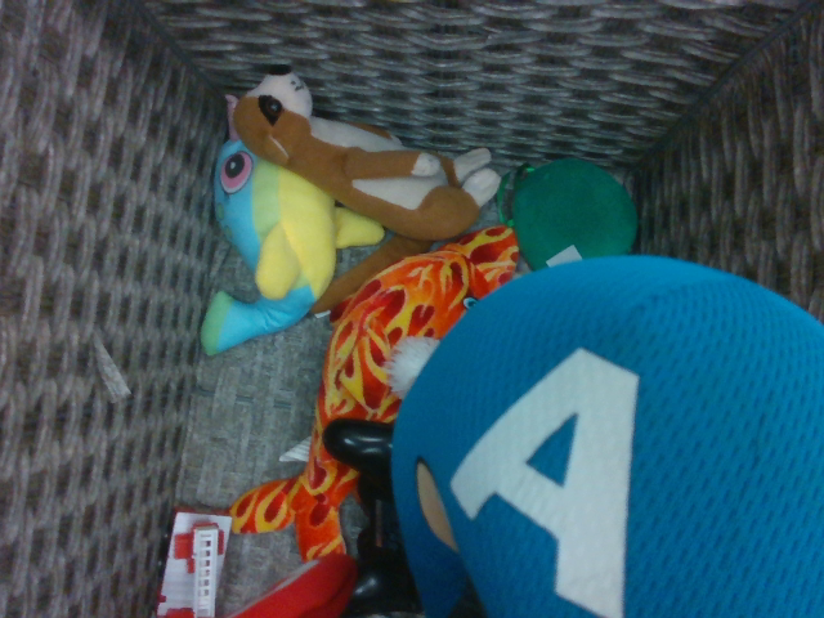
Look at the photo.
Approaching the green disc at (565, 206) to sweep it over to the yellow-blue fish plush at (278, 245): come at it from the right or left, in camera terms? Return JSON. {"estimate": "right"}
If you removed whichever of the green disc at (565, 206) or the brown dog plush at (348, 162) is further left in the image, which would remain? Return JSON. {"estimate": "the green disc"}
